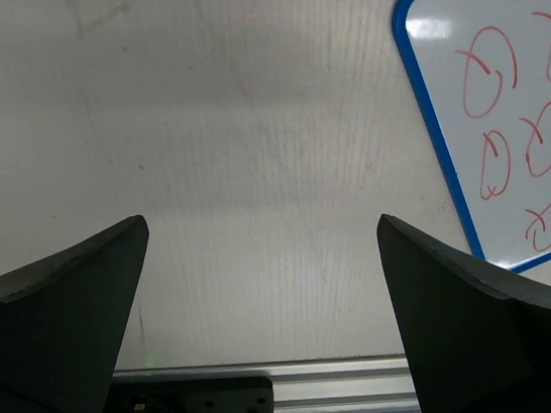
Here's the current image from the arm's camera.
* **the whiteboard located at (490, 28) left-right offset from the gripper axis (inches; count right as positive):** +4.9
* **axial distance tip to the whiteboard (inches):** 4.4
